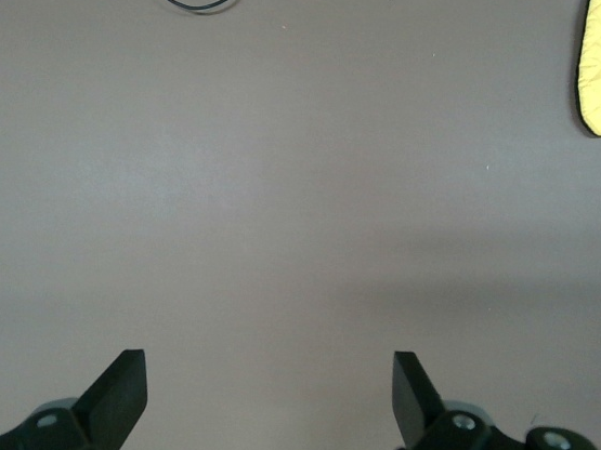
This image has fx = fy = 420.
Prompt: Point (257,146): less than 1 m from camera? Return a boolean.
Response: True

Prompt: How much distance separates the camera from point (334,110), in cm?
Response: 60 cm.

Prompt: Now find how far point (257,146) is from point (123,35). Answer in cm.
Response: 25 cm.

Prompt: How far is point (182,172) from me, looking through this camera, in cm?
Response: 61 cm.

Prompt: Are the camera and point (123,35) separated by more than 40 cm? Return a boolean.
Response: True

